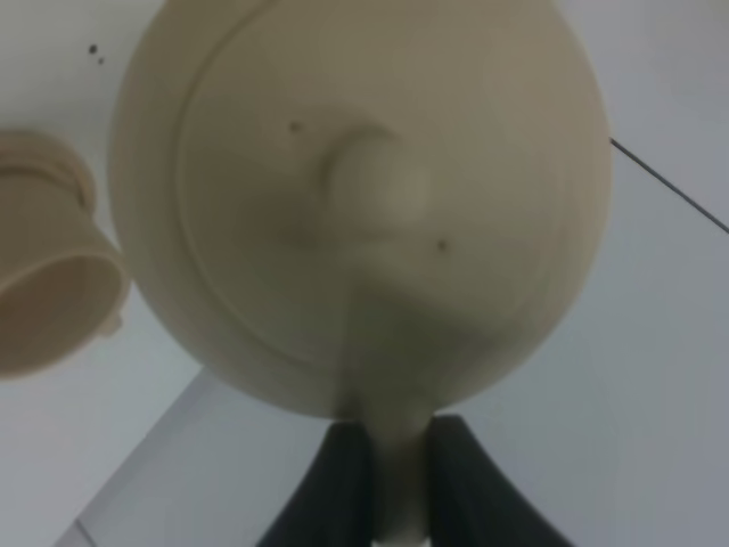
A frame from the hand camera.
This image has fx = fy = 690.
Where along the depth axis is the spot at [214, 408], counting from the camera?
About 18.0 in

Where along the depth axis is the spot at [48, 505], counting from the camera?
About 17.1 in

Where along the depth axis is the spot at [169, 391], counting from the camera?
About 17.3 in

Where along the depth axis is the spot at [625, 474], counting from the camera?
About 15.1 in

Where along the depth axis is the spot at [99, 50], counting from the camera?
About 8.0 in

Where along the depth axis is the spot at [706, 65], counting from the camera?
About 12.2 in

